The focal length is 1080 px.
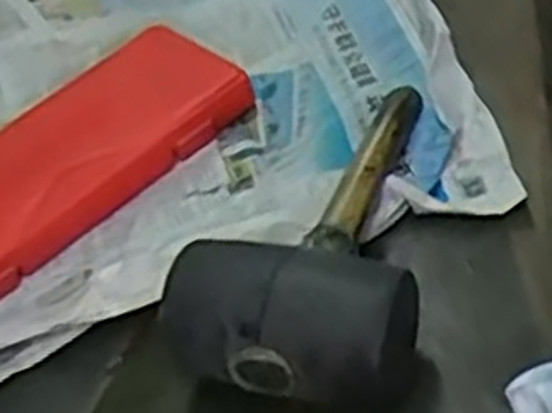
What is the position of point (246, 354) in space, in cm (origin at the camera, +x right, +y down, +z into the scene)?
(-1.3, 6.8, 50.2)

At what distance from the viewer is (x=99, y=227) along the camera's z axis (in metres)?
0.651

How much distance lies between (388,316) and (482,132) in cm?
19.4

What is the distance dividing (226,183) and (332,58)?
0.140 meters

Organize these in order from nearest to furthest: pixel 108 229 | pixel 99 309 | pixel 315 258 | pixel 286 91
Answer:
1. pixel 315 258
2. pixel 99 309
3. pixel 108 229
4. pixel 286 91

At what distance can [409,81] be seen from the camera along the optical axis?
0.681 m

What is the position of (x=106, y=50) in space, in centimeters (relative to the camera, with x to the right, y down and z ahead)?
(-11.5, -10.7, 75.8)

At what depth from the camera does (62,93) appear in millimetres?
710

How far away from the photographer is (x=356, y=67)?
722mm

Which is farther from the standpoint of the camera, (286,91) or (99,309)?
(286,91)

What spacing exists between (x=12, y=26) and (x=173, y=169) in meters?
0.156

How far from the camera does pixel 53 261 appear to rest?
64.0 cm

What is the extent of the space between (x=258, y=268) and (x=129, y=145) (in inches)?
7.04

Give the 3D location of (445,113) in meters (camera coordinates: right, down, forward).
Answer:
(0.102, -0.056, 0.647)

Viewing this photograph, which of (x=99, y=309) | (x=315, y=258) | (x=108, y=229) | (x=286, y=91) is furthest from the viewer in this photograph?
(x=286, y=91)

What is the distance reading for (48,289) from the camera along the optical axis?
0.629m

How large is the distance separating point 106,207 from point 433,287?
206mm

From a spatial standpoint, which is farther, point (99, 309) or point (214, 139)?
point (214, 139)

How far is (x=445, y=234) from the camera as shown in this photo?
23.81 inches

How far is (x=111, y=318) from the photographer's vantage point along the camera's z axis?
1.924 feet

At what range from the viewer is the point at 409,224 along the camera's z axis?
1.996 ft

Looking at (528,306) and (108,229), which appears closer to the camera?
(528,306)

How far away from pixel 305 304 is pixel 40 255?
21.5 cm
